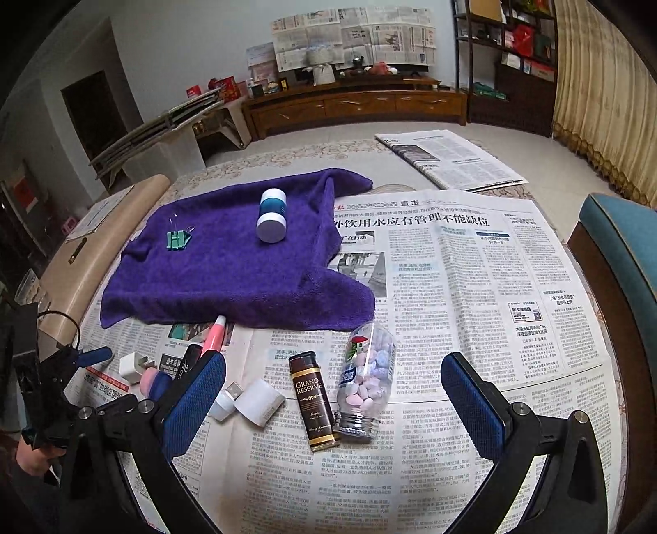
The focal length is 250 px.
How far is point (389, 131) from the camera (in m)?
1.589
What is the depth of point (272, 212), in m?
0.286
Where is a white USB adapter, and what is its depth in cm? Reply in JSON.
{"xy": [221, 404], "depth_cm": 16.7}
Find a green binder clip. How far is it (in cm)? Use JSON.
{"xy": [178, 238], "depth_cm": 32.7}
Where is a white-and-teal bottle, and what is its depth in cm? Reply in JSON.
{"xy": [272, 220], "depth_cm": 27.5}
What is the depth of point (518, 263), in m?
0.230
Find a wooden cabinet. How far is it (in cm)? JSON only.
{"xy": [357, 105], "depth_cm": 163.8}
